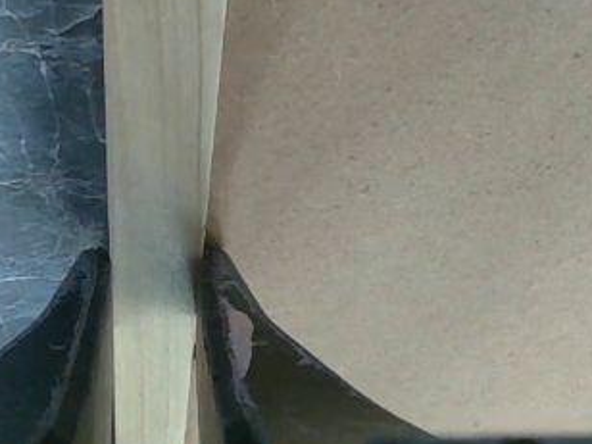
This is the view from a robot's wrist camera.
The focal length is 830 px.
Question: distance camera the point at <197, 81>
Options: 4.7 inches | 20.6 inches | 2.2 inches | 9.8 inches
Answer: 4.7 inches

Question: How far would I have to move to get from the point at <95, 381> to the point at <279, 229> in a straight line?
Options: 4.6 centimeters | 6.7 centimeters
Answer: 6.7 centimeters

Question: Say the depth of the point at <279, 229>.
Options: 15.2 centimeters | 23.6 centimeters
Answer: 15.2 centimeters

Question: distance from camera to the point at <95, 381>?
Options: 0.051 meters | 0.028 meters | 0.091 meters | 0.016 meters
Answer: 0.091 meters

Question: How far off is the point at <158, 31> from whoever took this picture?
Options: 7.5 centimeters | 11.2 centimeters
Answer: 11.2 centimeters

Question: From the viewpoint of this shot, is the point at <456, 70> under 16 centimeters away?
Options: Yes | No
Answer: Yes

